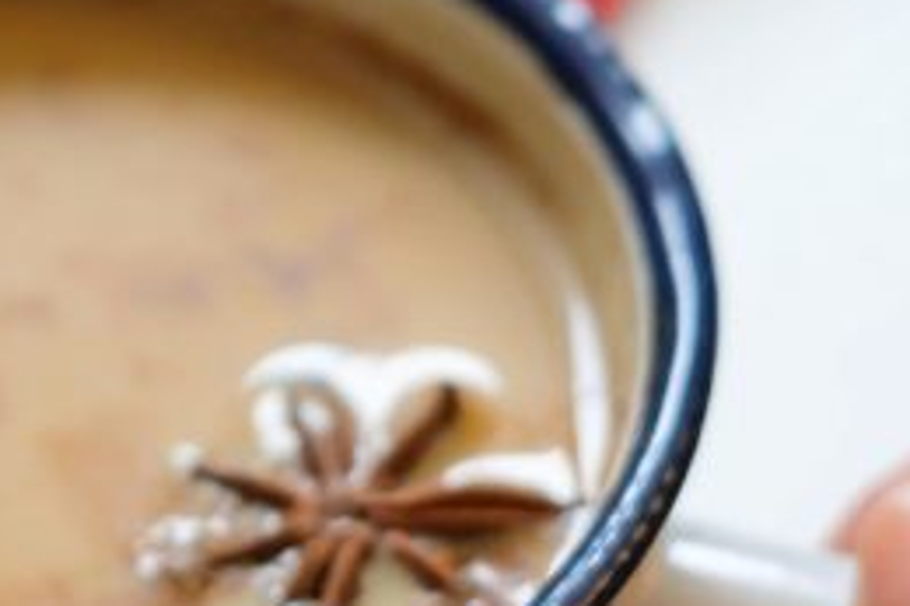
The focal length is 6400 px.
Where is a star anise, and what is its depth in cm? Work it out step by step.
Pixel: (358, 488)
Opposite edges: (152, 523), (572, 460)
Apparent span = √((572 - 152)² + (523 - 460)²) = 425 px
Actual span ≈ 2.5 cm
Depth = focal length × actual span / apparent span = 6400 × 2.5 / 425 = 37.6 cm
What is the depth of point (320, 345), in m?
0.389
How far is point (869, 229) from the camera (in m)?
0.489
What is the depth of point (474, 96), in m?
0.399
